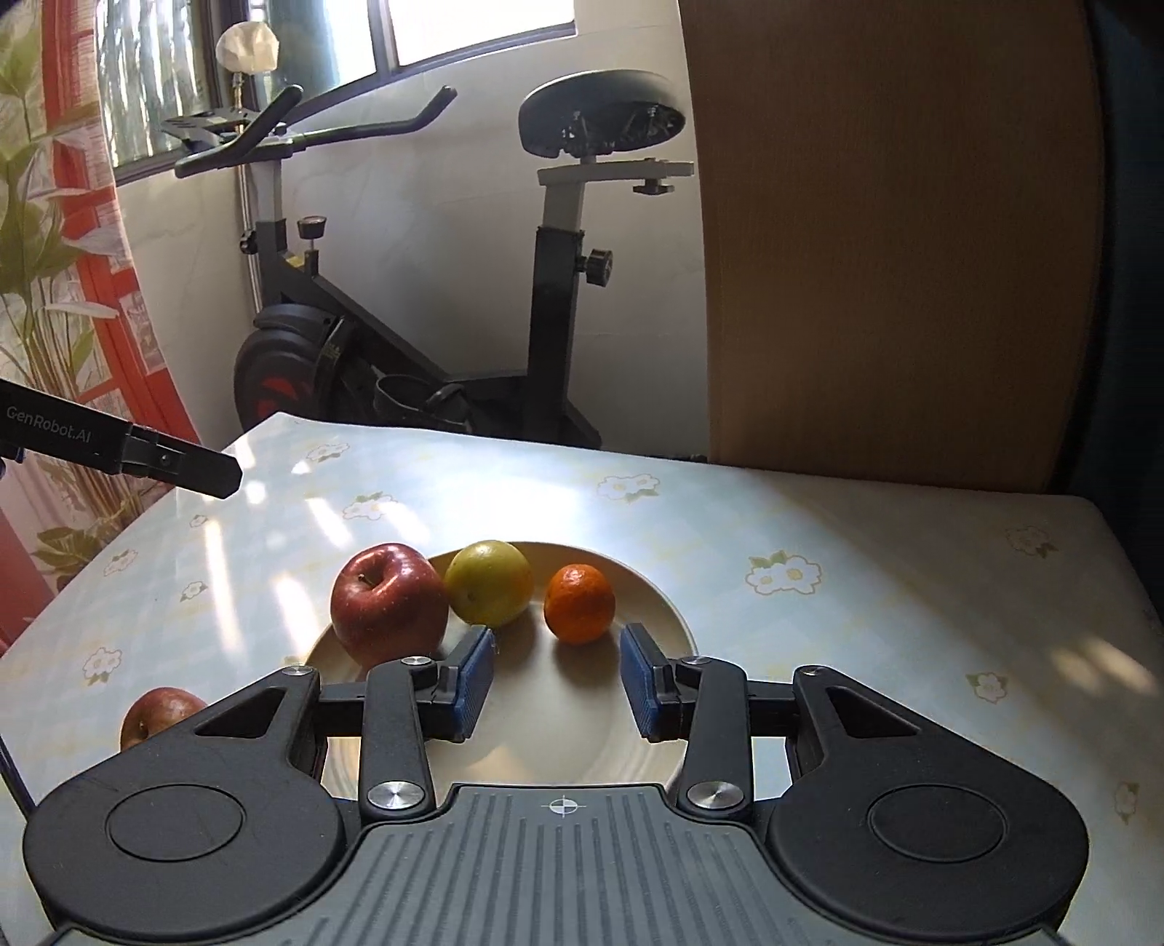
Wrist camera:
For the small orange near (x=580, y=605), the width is 3.6 centimeters.
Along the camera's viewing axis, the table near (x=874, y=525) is 32.4 centimeters out.
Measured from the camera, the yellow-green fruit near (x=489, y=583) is 27.4 centimeters away.
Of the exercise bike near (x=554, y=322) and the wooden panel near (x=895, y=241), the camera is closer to the wooden panel.
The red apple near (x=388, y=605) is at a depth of 24.3 centimeters.
